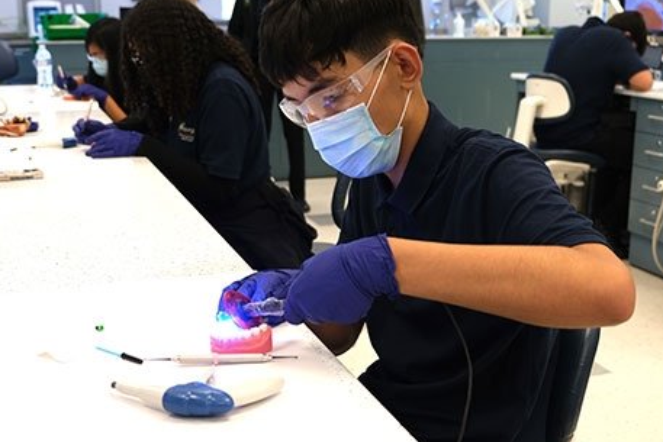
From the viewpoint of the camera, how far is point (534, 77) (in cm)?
387

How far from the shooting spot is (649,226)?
359 cm

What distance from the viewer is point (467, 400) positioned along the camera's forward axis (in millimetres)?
1025

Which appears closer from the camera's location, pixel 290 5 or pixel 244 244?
pixel 290 5

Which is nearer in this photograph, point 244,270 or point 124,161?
point 244,270

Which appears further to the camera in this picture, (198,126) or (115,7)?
(115,7)

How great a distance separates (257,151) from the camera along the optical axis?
212 centimetres

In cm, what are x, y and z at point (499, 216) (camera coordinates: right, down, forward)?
(19, 0, 98)

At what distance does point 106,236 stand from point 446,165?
0.75 metres

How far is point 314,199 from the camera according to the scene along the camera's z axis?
4.90m

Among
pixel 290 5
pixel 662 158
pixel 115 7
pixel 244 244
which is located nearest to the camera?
pixel 290 5

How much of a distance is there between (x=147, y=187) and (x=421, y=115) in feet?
3.39

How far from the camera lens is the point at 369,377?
117cm

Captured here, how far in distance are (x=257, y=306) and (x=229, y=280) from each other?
217 millimetres

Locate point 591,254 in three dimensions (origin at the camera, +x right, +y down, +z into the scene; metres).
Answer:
(0.26, 0.03, 0.87)

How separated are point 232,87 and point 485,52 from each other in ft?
12.4

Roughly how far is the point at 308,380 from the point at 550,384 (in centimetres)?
33

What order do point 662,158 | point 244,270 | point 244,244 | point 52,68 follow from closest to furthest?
point 244,270, point 244,244, point 662,158, point 52,68

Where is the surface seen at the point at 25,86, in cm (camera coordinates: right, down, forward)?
(-161, -71, 462)

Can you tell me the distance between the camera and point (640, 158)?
361 centimetres

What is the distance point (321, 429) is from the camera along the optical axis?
0.82 m

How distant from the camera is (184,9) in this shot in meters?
2.14

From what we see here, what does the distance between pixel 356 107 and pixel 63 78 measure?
3.56 meters
